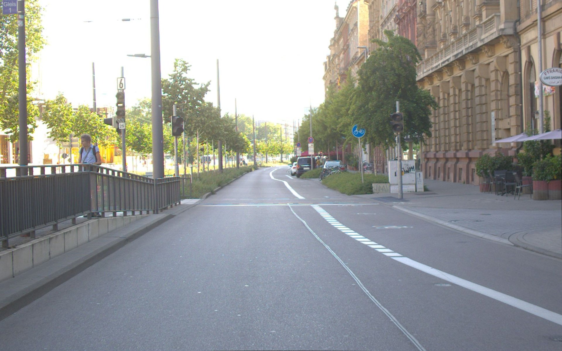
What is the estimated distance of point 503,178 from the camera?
39039 mm

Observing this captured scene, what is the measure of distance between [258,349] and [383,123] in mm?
37022

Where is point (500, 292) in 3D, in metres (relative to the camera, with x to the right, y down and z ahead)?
(2.52, 1.37, 11.43)

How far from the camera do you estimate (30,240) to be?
12982 millimetres

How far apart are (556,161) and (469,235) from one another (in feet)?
41.4

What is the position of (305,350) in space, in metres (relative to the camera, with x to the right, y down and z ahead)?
(0.21, 1.41, 7.93)

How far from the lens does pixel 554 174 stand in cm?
3095

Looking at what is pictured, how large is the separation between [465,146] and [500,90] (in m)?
7.63

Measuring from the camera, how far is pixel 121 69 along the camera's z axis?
31833 millimetres

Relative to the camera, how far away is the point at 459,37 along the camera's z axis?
5595cm

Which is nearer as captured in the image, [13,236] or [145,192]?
[13,236]

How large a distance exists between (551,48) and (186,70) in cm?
1764

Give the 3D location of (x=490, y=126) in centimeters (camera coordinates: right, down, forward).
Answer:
(983, -208, 4664)

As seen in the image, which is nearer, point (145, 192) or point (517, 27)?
point (145, 192)

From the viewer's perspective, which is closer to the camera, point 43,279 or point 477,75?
point 43,279

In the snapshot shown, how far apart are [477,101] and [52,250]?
128ft

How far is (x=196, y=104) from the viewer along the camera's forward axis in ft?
151

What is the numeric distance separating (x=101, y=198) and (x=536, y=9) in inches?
992

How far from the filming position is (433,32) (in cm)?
6389

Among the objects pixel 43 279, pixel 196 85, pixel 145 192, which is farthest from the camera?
pixel 196 85

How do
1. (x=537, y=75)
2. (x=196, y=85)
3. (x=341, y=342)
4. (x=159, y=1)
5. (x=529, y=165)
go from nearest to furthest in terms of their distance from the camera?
(x=341, y=342) < (x=159, y=1) < (x=529, y=165) < (x=537, y=75) < (x=196, y=85)

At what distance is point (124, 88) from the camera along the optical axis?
105ft

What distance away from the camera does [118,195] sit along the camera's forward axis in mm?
19747
